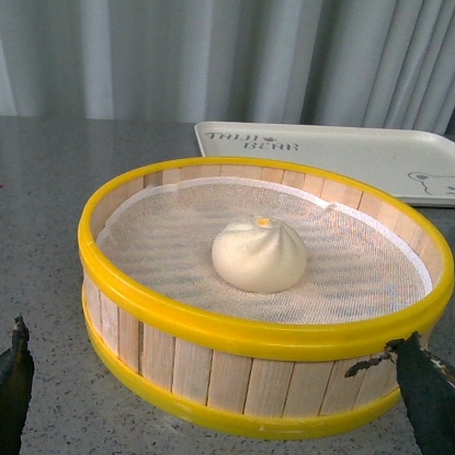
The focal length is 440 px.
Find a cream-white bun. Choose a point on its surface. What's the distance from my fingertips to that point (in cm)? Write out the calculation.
Where the fingertips would meet: pixel (210, 358), depth ≈ 10.2 cm
Cream-white bun: pixel (260, 254), depth ≈ 25.3 cm
Ahead = object depth − fingertip depth = 25.3 − 10.2 = 15.1 cm
Right of the fingertips ≈ 4.2 cm
Down from the fingertips ≈ -2.8 cm
Straight-line distance = √(ahead² + right² + down²) = √(15.1² + 4.2² + (-2.8)²) = 15.9 cm
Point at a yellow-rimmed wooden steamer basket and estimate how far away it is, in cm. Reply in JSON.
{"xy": [260, 376], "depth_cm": 18.7}
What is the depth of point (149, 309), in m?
0.193
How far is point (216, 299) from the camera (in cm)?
25.6
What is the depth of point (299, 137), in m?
0.680
